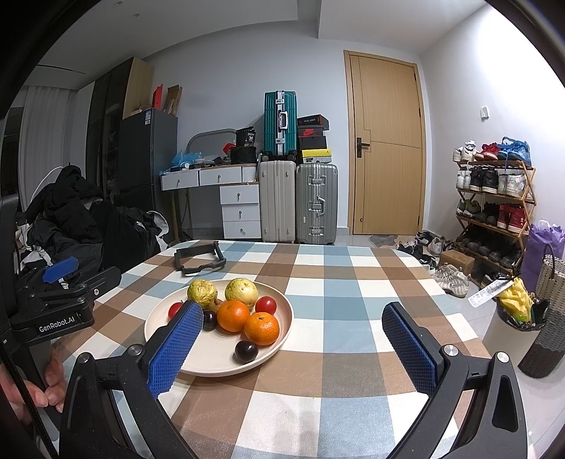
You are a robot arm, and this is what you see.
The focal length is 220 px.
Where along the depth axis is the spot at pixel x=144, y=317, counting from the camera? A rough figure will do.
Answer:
0.3 meters
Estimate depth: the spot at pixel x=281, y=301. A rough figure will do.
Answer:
0.3 meters
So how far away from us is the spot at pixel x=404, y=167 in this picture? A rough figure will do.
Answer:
2.1 meters
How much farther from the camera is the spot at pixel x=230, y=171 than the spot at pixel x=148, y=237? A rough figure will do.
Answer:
0.9 meters
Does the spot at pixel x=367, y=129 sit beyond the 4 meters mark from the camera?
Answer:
No
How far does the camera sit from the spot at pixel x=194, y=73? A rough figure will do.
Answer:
1.8 meters
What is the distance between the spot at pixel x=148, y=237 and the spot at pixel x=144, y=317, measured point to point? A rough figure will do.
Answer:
0.7 meters
